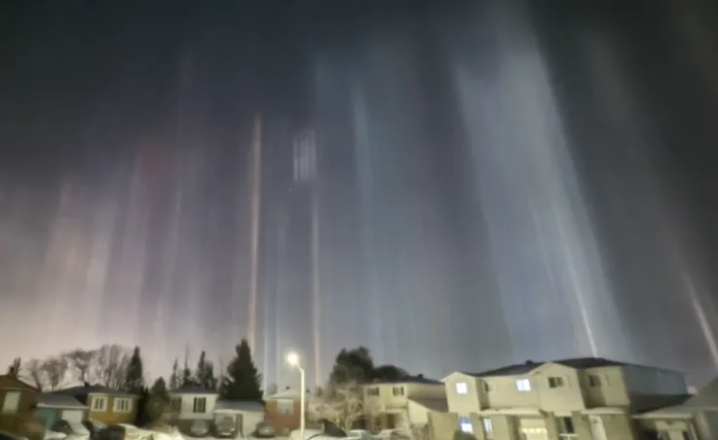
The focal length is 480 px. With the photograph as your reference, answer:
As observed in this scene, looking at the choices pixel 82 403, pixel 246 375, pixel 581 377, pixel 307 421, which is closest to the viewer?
pixel 581 377

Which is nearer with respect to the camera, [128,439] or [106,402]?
[128,439]

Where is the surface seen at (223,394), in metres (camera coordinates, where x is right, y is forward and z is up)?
(-22.26, 78.19, -28.74)

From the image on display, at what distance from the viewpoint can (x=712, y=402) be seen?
3656cm

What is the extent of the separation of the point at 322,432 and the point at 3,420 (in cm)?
3107

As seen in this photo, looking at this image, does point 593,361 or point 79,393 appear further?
point 79,393

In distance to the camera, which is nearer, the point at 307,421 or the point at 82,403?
the point at 82,403

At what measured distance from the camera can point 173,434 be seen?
156ft

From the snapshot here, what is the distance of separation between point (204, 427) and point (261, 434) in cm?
701

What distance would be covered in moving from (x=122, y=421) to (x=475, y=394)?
1668 inches

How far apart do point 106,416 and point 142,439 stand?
12.0 meters

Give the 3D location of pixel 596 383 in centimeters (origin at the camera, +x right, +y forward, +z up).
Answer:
(2142, 4288, -1471)

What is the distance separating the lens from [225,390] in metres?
79.4

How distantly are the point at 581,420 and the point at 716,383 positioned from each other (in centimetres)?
1075

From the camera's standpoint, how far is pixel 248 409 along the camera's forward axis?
60906 millimetres

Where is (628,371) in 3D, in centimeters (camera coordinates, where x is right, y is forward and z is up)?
(2420, 4266, -1358)

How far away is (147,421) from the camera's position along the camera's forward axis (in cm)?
6331

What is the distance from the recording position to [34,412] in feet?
158

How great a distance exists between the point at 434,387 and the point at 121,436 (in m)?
37.0

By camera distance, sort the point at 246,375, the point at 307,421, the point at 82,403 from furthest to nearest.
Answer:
the point at 246,375
the point at 307,421
the point at 82,403

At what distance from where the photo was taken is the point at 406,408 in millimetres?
59656

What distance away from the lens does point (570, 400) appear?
42.8m

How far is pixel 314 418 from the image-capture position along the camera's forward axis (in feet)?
215
